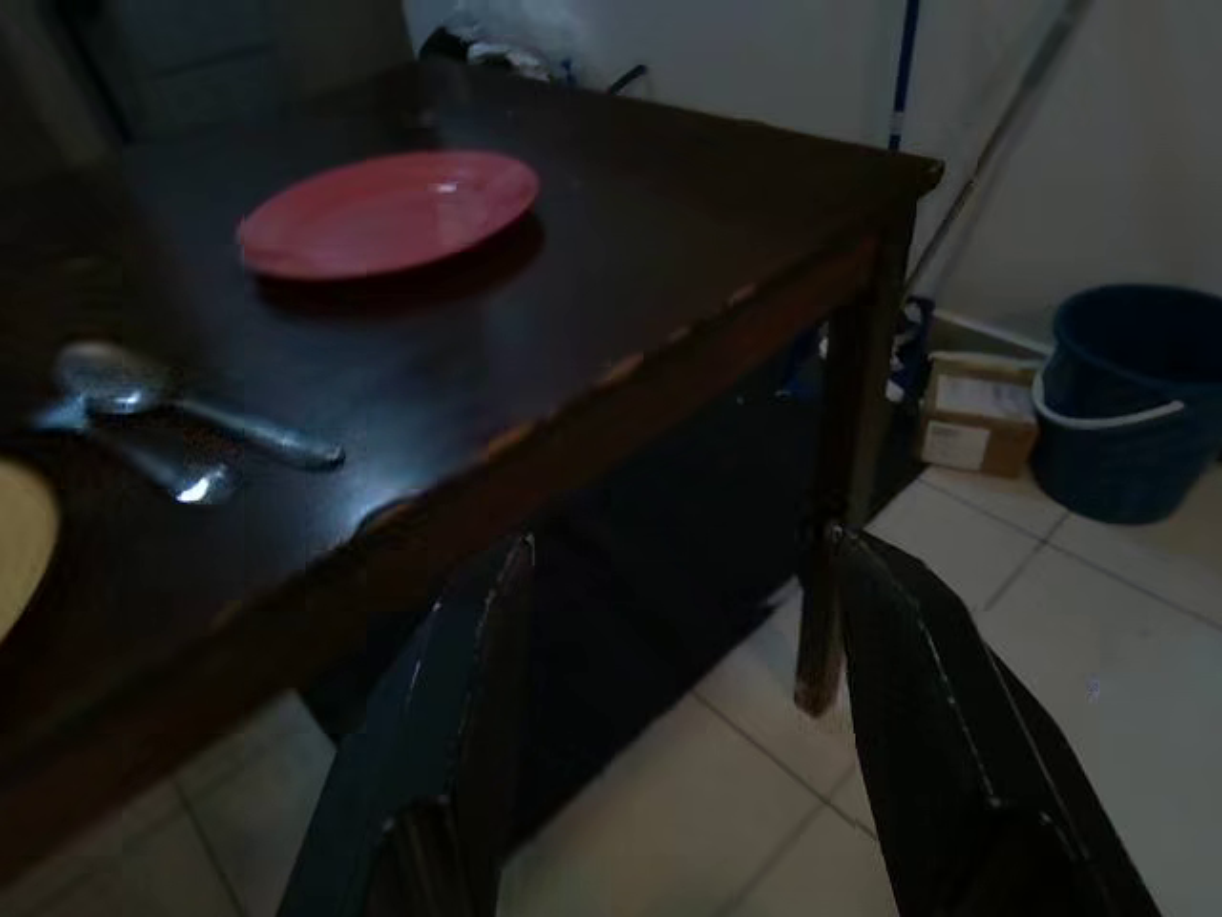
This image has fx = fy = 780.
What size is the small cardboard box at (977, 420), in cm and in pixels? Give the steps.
Actual span ≈ 19.0 cm
Opposite edges: (970, 471), (988, 356)
Span in the image = √((988 − 970)² + (471 − 356)²) = 116 px
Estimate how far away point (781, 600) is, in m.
1.058
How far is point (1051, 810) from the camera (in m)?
0.065
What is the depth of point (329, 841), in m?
0.062
